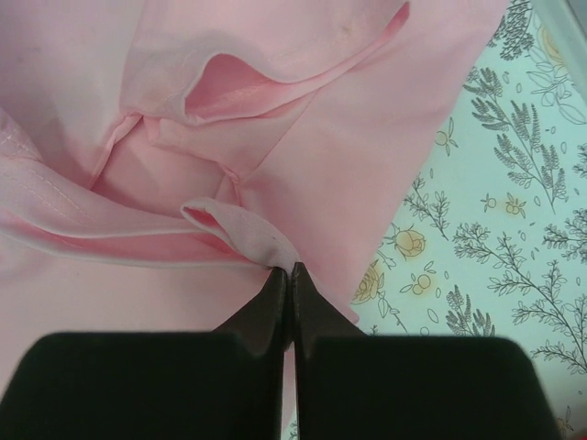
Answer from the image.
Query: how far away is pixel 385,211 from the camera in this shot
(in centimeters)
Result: I'd say 20.3 centimeters.
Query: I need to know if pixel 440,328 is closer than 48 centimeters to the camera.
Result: Yes
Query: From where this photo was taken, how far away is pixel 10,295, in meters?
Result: 0.190 meters.
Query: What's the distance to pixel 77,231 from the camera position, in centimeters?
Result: That's 14.8 centimeters.
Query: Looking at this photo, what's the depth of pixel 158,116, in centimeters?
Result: Looks like 18.1 centimeters.
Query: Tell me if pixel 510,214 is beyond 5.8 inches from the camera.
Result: Yes
